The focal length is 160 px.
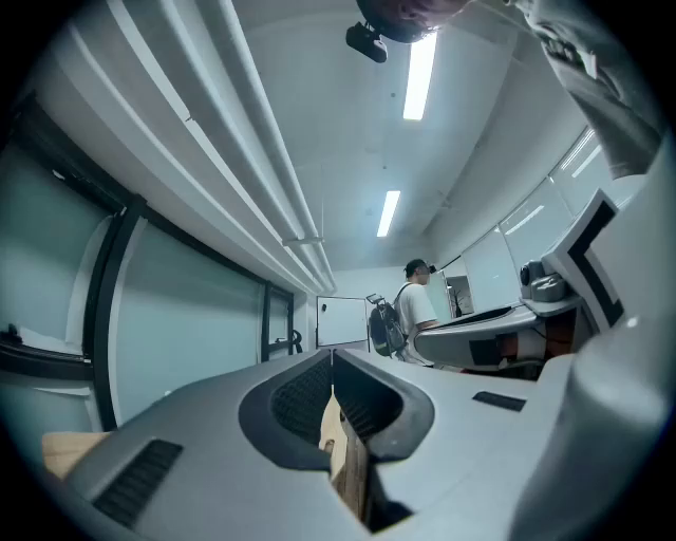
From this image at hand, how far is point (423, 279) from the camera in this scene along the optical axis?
4.695 feet

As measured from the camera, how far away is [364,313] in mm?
3325

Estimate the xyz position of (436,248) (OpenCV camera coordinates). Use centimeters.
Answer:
(266.5, -59.7, 370.1)

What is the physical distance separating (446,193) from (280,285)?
3.343 meters

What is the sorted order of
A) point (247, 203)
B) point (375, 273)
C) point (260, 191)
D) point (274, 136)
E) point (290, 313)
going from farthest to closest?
1. point (375, 273)
2. point (290, 313)
3. point (247, 203)
4. point (260, 191)
5. point (274, 136)

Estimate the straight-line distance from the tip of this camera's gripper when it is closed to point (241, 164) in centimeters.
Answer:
100.9

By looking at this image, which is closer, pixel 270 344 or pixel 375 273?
pixel 270 344

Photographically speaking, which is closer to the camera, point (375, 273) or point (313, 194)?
point (313, 194)

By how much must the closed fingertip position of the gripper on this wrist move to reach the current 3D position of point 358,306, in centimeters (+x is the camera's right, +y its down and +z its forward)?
(50.7, 69.2, 318.1)

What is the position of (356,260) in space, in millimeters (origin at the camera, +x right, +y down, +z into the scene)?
(583, -296, 4124)

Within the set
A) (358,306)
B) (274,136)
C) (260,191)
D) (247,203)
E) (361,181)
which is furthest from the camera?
(358,306)

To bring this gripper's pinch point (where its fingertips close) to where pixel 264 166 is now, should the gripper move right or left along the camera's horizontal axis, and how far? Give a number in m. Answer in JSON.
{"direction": "left", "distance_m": 0.434}

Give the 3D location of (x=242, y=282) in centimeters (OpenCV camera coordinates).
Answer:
(-100.7, 12.0, 160.8)

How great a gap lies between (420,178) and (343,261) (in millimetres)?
2596

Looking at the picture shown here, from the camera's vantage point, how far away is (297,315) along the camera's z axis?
110.44 inches

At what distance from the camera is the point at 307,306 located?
9.540 feet

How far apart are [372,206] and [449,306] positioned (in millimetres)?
3019

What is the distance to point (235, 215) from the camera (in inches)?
41.73

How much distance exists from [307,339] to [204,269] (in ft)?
6.956

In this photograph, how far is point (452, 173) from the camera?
200.3 cm

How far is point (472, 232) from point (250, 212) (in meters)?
3.444

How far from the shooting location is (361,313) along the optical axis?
3.279 meters

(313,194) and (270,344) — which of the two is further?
(313,194)

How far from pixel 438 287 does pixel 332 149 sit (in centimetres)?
382.1

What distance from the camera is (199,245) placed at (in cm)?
100.0

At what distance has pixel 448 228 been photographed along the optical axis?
304.9 centimetres

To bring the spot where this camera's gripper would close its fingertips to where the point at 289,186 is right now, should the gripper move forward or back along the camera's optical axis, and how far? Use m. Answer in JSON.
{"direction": "forward", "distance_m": 0.785}
